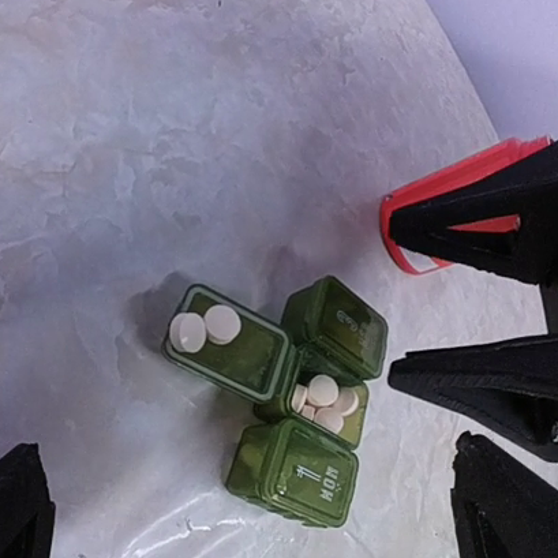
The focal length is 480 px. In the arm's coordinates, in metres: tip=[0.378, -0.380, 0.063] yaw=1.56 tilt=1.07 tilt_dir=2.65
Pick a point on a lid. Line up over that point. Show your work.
Lid: at (344, 328)
Spot straight below the gripper: (134, 463)
Offset right in the picture: about 0.070 m
Offset up in the picture: about 0.048 m
Picture right, in the arm's axes = (cos(yaw), sin(yaw)) = (cos(1.56), sin(1.56)) = (0.011, 1.000)
Picture up, in the arm's axes = (-sin(yaw), cos(yaw)) = (-1.000, 0.011)
Move = offset right * picture right + offset up * picture up = 0.070 * (0.011, 1.000) + 0.048 * (-1.000, 0.011) = (-0.047, 0.071) m
New position = tip + move = (0.378, -0.380) + (-0.047, 0.071) = (0.331, -0.309) m
Length of the move = sqrt((-0.047)^2 + 0.071^2) = 0.085 m
Lined up already (within 0.02 m)? 0.085 >= 0.02, so no
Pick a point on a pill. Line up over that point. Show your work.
Pill: at (223, 321)
Spot straight below the gripper: (134, 463)
Offset right in the picture: about 0.023 m
Offset up in the picture: about 0.046 m
Picture right, in the arm's axes = (cos(yaw), sin(yaw)) = (cos(1.56), sin(1.56)) = (0.011, 1.000)
Picture up, in the arm's axes = (-sin(yaw), cos(yaw)) = (-1.000, 0.011)
Move = offset right * picture right + offset up * picture up = 0.023 * (0.011, 1.000) + 0.046 * (-1.000, 0.011) = (-0.046, 0.024) m
New position = tip + move = (0.378, -0.380) + (-0.046, 0.024) = (0.332, -0.356) m
Length of the move = sqrt((-0.046)^2 + 0.024^2) = 0.052 m
Lined up already (within 0.02 m)? 0.052 >= 0.02, so no
